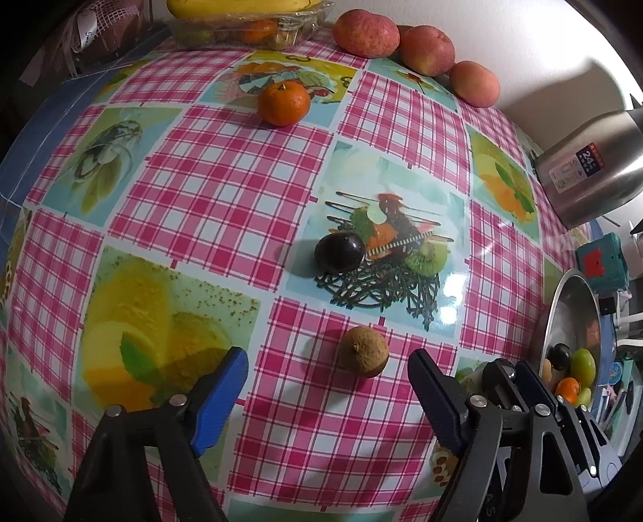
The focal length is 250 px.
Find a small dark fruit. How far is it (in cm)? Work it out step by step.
Pixel: (340, 252)
Endpoints: (315, 258), (365, 246)
Size in pixels = sqrt((365 - 315)^2 + (258 - 246)^2) = 51 px
Physical size ≈ 2.6 cm
Depth = focal length * physical size / size in pixels = 250 * 2.6 / 51 = 12.7 cm
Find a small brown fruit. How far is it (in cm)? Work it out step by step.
Pixel: (362, 347)
Endpoints: (341, 339), (386, 363)
Size in pixels = sqrt((386 - 341)^2 + (363 - 339)^2) = 51 px
Physical size ≈ 2.5 cm
Depth = focal length * physical size / size in pixels = 250 * 2.5 / 51 = 12.3 cm
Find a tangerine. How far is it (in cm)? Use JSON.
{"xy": [284, 102], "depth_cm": 12.8}
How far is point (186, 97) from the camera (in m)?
0.14
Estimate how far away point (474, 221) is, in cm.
17.3
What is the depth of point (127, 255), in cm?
11.4
